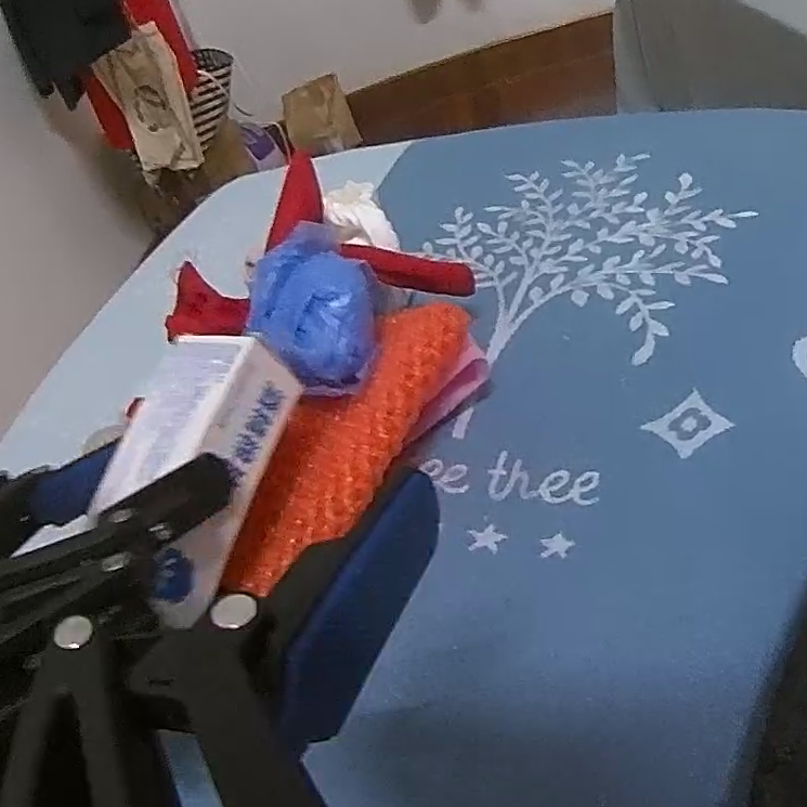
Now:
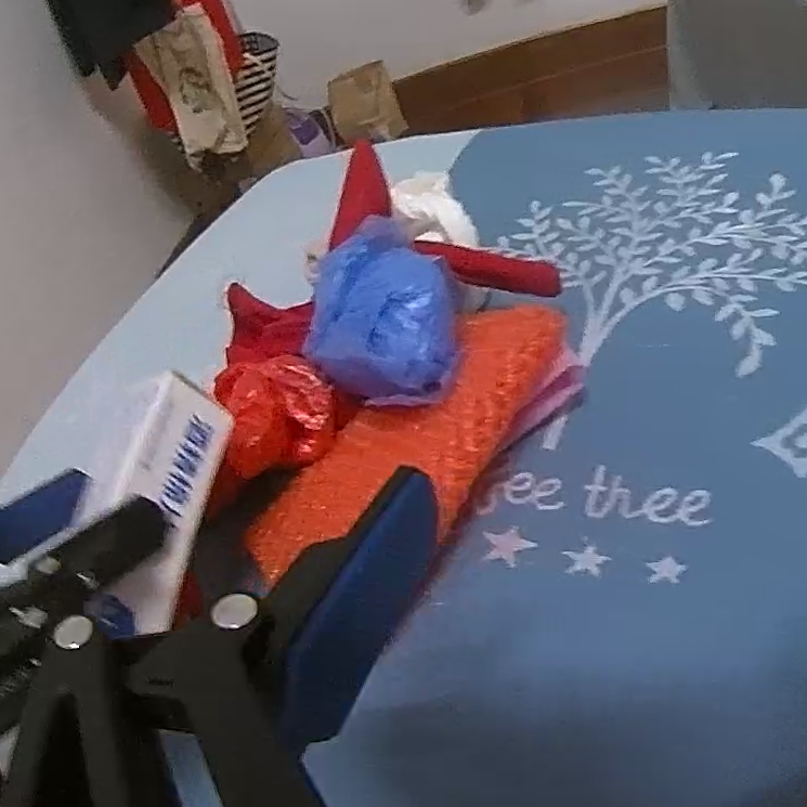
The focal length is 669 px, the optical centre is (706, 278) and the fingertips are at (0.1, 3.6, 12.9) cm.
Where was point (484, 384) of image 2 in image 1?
[395, 376]
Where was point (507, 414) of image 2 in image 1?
[416, 404]
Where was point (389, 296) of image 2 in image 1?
[313, 295]
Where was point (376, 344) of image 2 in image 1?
[302, 338]
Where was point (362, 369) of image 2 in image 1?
[289, 363]
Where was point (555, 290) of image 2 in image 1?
[468, 290]
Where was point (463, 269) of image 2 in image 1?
[384, 270]
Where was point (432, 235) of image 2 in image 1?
[358, 240]
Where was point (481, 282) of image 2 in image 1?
[403, 283]
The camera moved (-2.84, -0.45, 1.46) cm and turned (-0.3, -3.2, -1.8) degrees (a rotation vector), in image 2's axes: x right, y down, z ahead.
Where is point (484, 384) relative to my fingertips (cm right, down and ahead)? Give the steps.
Match in image 1: (395, 376)
Lens distortion: too large to triangulate
Depth ≈ 22.4 cm
Right of the camera ≈ -7.8 cm
Down from the camera ≈ 3.7 cm
Offset = (right, down, depth) - fingertips = (-7.8, 3.7, 22.4) - (0.1, 3.6, 12.9) = (-7.9, 0.1, 9.5) cm
Between the fingers? no
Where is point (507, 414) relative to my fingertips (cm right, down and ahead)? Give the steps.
Match in image 1: (416, 404)
Lens distortion: too large to triangulate
Depth ≈ 22.1 cm
Right of the camera ≈ -6.9 cm
Down from the camera ≈ 4.7 cm
Offset = (right, down, depth) - fingertips = (-6.9, 4.7, 22.1) - (0.1, 3.6, 12.9) = (-7.0, 1.1, 9.2) cm
Between the fingers? no
